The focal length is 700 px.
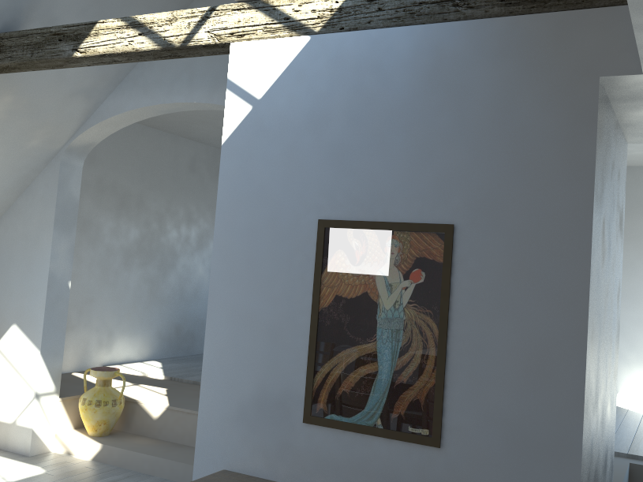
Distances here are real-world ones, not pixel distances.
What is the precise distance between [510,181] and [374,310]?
0.92 meters

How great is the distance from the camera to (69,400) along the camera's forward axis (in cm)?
669

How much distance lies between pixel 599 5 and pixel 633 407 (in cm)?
612

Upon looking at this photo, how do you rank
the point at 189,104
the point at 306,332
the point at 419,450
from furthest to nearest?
the point at 189,104, the point at 306,332, the point at 419,450

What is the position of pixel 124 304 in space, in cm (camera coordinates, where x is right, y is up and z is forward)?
(-240, -77, 866)

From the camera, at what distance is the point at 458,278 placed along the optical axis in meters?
3.29

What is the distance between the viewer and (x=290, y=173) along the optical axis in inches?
149

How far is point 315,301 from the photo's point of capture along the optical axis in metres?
3.63

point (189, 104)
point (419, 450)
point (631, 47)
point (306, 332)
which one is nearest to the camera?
point (631, 47)

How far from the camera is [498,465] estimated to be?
3.14 metres

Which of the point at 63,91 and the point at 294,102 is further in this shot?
the point at 63,91

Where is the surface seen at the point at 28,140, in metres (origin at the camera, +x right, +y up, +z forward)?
(-2.52, 0.87, 6.12)

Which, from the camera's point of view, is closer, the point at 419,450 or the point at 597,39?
the point at 597,39

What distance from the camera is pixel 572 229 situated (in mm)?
3059

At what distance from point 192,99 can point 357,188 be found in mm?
2669

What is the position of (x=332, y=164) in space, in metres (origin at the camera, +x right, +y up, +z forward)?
(0.06, 0.40, 3.66)

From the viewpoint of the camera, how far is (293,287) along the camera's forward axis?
371 cm

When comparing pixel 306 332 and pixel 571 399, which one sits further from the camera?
pixel 306 332

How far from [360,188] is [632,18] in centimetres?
158

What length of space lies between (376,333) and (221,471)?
45.8 inches

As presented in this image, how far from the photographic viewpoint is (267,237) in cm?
381

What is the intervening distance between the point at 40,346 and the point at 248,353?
10.9ft

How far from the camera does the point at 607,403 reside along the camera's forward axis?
3.86 metres
